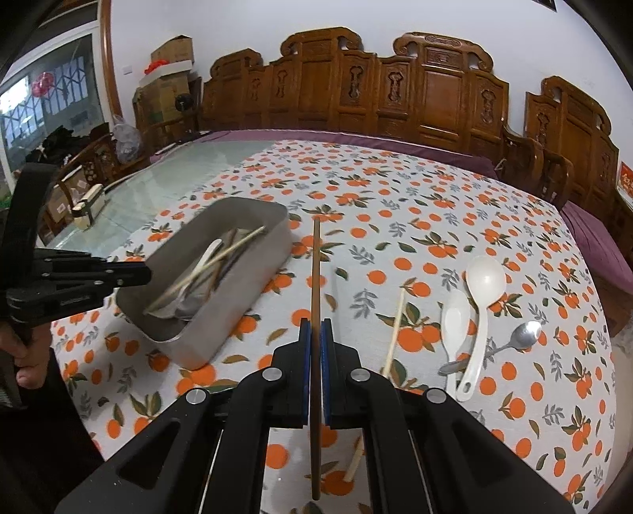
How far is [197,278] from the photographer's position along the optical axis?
27.7 centimetres

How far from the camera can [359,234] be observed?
1.059 feet

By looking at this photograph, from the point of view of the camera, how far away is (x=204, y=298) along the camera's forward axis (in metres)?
0.24

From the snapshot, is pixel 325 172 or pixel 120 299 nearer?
pixel 120 299

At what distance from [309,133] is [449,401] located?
135.2 cm

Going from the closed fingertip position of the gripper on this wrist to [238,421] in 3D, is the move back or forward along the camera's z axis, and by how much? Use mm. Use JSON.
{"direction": "back", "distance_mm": 73}

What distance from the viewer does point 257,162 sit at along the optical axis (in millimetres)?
565

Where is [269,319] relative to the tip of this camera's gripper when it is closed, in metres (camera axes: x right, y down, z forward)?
(-0.046, 0.016, 0.105)

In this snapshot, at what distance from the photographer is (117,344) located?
0.21 metres

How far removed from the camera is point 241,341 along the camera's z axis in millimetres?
217

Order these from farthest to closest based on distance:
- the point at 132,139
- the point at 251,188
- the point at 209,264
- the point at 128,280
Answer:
the point at 132,139 > the point at 251,188 > the point at 209,264 > the point at 128,280

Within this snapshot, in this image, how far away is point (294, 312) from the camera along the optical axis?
9.43 inches

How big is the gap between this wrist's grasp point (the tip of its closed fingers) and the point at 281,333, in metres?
0.10

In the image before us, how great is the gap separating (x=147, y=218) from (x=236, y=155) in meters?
0.33

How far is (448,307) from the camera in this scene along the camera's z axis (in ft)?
0.70

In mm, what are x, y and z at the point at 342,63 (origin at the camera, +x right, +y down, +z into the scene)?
(151, -1121, 994)

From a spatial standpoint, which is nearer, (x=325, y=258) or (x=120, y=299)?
(x=120, y=299)

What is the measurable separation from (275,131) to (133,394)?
1479 mm

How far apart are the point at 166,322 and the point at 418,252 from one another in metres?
0.32

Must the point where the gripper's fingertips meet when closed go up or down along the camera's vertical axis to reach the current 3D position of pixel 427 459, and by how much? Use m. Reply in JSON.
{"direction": "down", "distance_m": 0.020}

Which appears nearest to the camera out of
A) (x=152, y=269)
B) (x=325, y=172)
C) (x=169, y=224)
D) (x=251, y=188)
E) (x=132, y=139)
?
(x=152, y=269)

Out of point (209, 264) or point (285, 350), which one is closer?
point (285, 350)

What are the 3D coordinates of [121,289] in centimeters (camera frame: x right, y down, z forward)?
(-20.7, 2.4, 19.9)

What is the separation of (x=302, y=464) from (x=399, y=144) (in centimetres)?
118.8

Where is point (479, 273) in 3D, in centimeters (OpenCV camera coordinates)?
(18.9, 0.8, 23.5)

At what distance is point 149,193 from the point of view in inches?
20.93

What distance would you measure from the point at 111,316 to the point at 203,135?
5.734 ft
